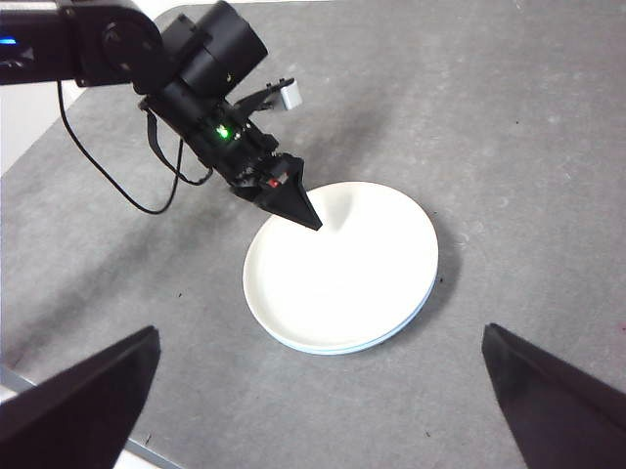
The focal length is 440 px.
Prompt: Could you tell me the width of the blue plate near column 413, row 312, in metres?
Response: Approximately 0.201 metres.

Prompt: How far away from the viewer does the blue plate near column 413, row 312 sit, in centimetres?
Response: Approximately 40.9 centimetres.

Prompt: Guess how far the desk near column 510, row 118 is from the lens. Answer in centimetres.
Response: Approximately 55.4 centimetres.

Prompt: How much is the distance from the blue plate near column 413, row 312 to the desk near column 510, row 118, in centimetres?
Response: Approximately 30.1 centimetres.

